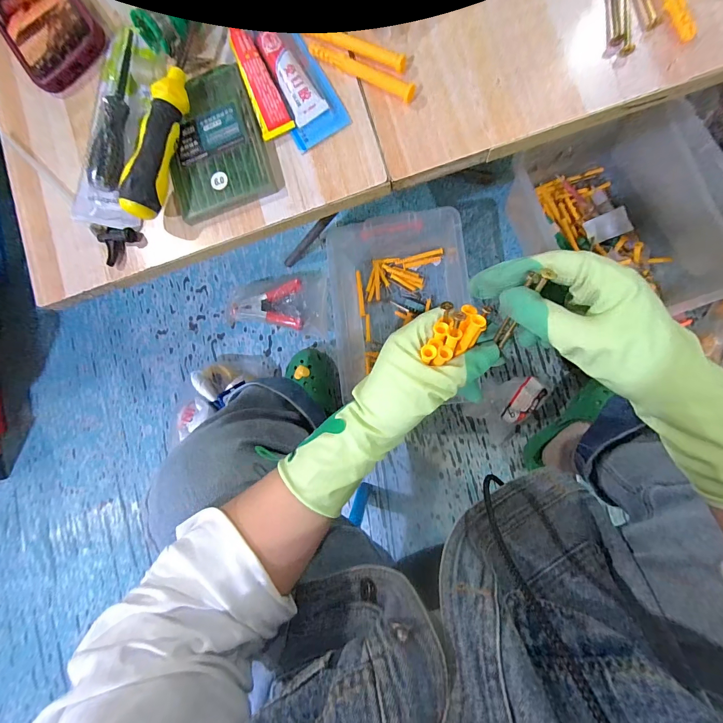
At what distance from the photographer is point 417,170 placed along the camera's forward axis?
0.285 metres

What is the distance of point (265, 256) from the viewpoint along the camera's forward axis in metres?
0.810

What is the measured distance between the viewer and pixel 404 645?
189 mm

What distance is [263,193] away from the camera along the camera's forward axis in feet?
0.983

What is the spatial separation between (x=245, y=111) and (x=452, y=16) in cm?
18.4

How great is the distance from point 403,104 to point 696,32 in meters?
0.216

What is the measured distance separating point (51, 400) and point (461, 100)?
1.088m

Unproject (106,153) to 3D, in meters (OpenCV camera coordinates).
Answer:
(-0.212, -0.174, 0.296)

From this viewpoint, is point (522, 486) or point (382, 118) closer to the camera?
point (382, 118)

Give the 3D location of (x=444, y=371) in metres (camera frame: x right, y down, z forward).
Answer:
(0.061, 0.007, 0.262)

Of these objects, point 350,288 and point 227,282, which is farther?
point 227,282

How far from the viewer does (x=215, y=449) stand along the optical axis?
0.329m

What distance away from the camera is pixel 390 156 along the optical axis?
0.288 metres

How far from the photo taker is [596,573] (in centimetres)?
29.1

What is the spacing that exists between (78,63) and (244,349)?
545 mm

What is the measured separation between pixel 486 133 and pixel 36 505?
1.222 metres

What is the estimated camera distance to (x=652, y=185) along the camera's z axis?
1.967ft

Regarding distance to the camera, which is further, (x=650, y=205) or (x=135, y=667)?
(x=650, y=205)

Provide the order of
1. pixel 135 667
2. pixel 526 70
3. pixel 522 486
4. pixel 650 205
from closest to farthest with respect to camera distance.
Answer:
pixel 135 667 → pixel 526 70 → pixel 522 486 → pixel 650 205

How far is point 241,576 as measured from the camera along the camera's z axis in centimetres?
24.3

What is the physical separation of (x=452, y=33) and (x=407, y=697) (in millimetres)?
443

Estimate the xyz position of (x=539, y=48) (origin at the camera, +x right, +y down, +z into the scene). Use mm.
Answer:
(139, -245, 278)

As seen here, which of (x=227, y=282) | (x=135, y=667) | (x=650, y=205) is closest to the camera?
(x=135, y=667)
